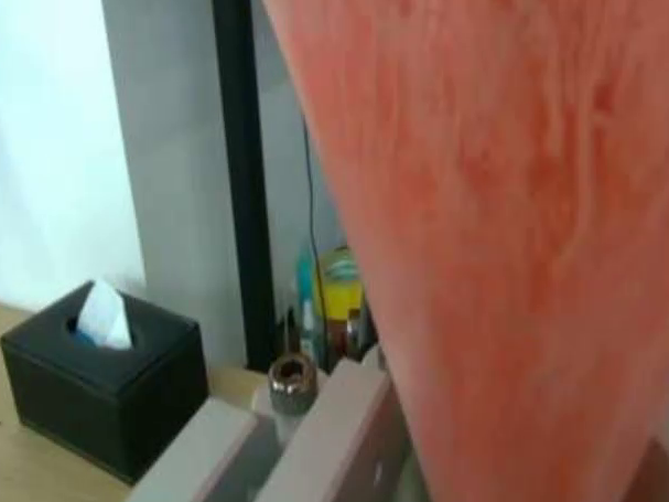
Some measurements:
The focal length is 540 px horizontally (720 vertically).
Determine whether the surface at [12, 270] or the surface at [95, 410] is closer to the camera.
=> The surface at [95, 410] sits closer.
camera to the surface at [261, 460] distance pls
=> It's about 0.086 m away.
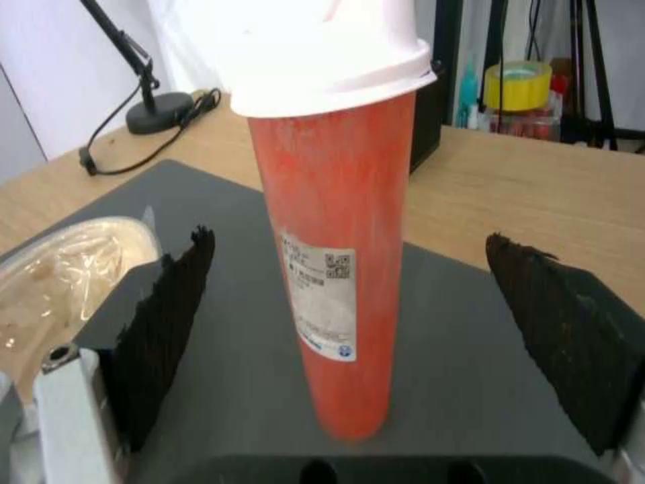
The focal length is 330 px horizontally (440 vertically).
Determine whether the surface at [363, 143] or the surface at [99, 187] is closer to the camera.
=> The surface at [363, 143] sits closer.
camera to the surface at [62, 39] distance pls
=> It's about 0.864 m away.
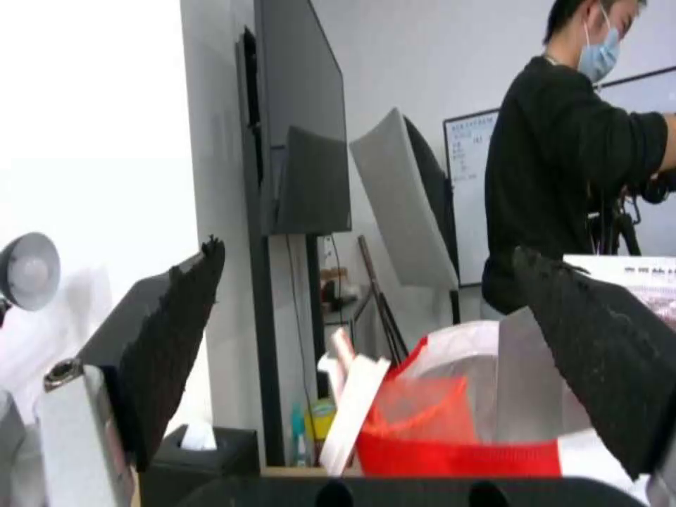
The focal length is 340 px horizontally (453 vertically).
Determine whether the surface at [60, 155] or the surface at [501, 335] is closer to the camera.
=> The surface at [501, 335] sits closer.
camera to the surface at [405, 322] distance pls
=> It's about 2.930 m away.
